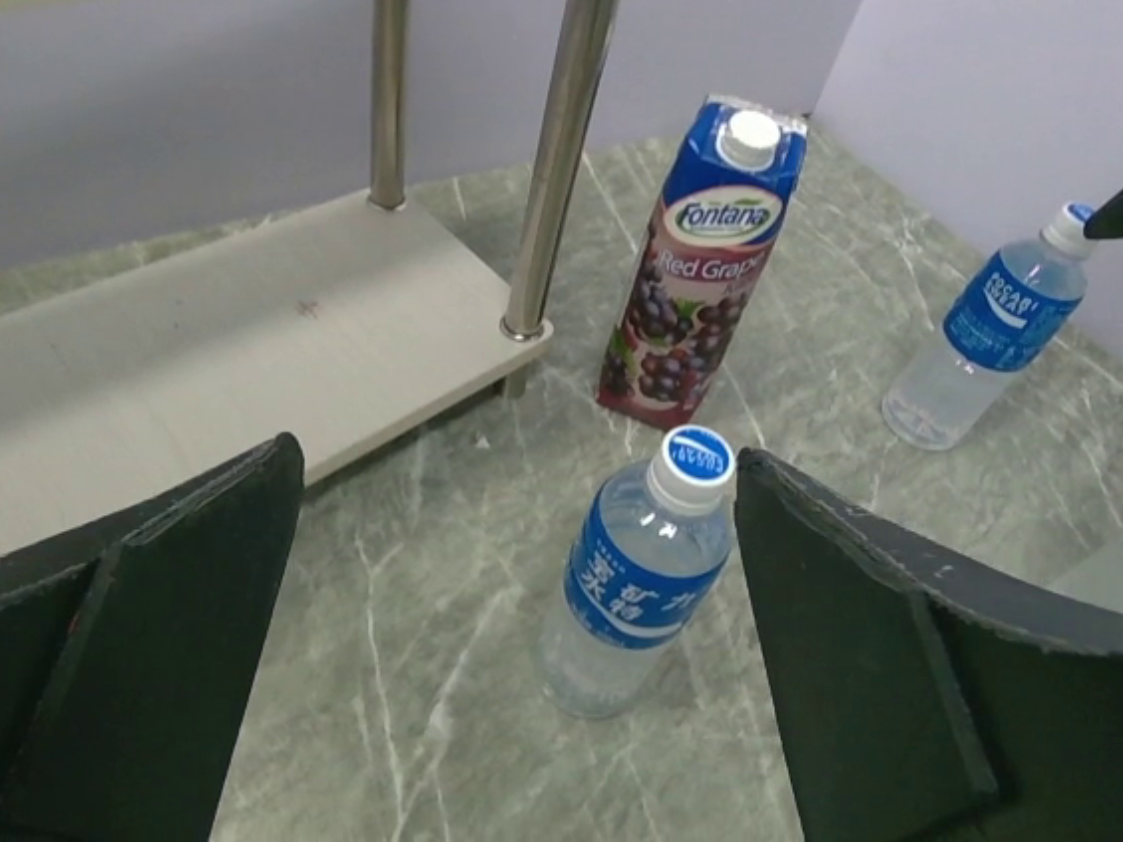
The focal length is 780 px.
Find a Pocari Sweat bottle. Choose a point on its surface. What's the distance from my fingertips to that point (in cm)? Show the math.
Where the fingertips would meet: pixel (515, 462), depth ≈ 14.9 cm
Pocari Sweat bottle: pixel (654, 544), depth ≈ 31.2 cm
Ahead = object depth - fingertip depth = 31.2 - 14.9 = 16.3 cm
Right of the fingertips ≈ 4.9 cm
Down from the fingertips ≈ 5.2 cm
Distance = √(ahead² + right² + down²) = √(16.3² + 4.9² + 5.2²) = 17.8 cm
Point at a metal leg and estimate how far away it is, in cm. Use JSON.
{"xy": [393, 46], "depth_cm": 50.0}
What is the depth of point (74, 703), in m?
0.081
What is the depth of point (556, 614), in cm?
39.0
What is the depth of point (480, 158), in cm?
75.4
